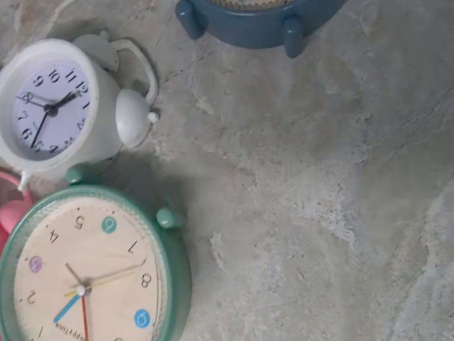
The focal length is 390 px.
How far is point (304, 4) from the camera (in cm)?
23.6
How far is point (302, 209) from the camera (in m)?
0.252
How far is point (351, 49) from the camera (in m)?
0.254
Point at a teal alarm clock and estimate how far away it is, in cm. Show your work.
Position in the image: (94, 280)
Opposite edges: (3, 253), (179, 335)
Apparent size = √((179 - 3)² + (335 - 253)²) = 194 px
Physical size ≈ 13.2 cm
Depth = focal length · physical size / apparent size = 390 · 13.2 / 194 = 26.5 cm
